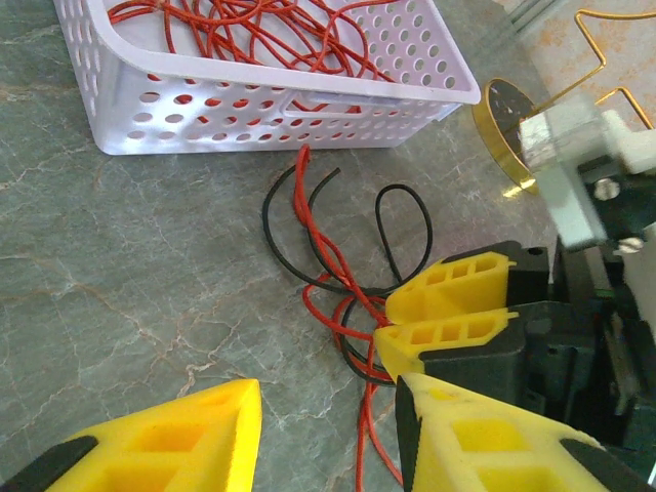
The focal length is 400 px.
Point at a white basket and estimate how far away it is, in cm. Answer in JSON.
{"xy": [137, 115], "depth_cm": 18.0}
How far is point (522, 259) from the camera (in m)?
0.180
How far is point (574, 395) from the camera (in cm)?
13.8
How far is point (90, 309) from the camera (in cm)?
17.7
